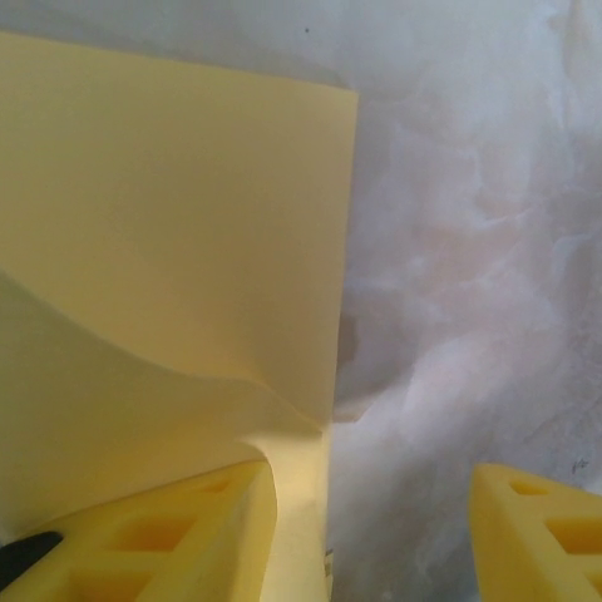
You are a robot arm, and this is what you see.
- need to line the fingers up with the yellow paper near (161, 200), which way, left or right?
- left
